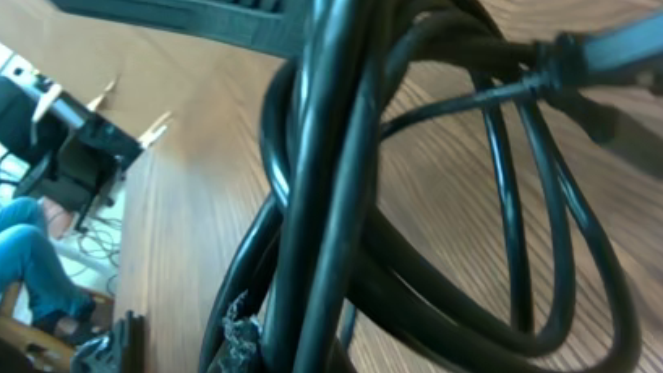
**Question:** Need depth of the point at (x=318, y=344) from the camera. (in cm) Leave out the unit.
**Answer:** 7.2

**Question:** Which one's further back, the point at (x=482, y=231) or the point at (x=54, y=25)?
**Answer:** point at (x=54, y=25)

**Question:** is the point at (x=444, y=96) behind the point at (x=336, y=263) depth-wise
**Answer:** Yes.

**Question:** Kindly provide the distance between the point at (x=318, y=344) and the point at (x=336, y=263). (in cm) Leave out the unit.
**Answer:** 1.1

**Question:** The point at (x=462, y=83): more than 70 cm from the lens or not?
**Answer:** No.

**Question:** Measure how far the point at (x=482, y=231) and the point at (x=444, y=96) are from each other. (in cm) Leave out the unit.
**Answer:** 13.2

